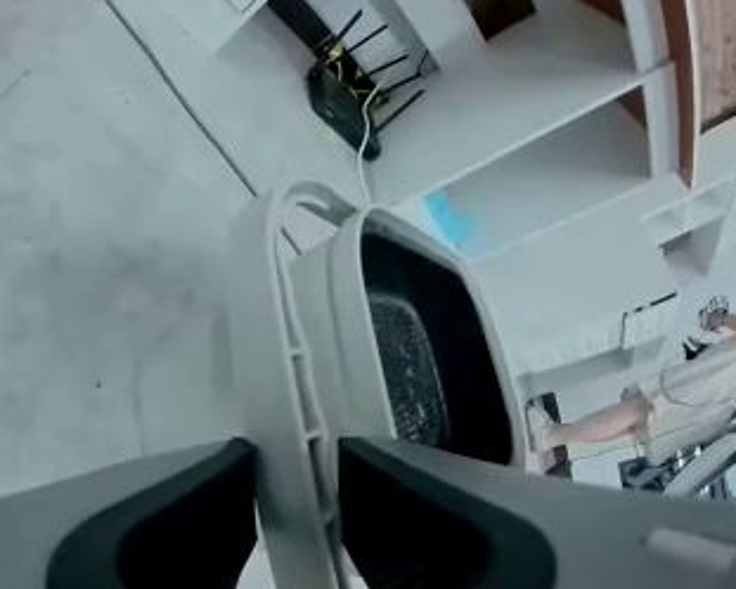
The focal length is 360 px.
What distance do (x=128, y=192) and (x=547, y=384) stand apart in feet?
8.372

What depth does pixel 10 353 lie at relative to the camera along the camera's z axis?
0.552 ft

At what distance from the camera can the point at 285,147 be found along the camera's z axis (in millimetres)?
588

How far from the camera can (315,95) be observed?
758 millimetres

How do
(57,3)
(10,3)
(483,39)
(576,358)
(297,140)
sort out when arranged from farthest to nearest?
(576,358) > (483,39) > (297,140) > (57,3) > (10,3)

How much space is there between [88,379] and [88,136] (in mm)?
237

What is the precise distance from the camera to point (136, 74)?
33.3cm

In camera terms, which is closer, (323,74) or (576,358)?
(323,74)

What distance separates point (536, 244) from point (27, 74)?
170.4 centimetres

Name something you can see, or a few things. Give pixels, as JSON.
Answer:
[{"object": "container", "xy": [420, 344]}]

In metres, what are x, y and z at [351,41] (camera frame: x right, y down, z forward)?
(-0.024, -0.743, 0.914)

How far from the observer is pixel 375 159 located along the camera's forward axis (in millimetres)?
941

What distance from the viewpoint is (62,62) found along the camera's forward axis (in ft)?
0.807

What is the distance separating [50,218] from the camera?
216mm

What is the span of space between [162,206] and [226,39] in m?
0.360

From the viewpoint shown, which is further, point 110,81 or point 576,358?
point 576,358

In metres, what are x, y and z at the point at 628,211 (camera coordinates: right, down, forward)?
(1.110, -0.324, 1.378)

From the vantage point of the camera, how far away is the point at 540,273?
1500 mm
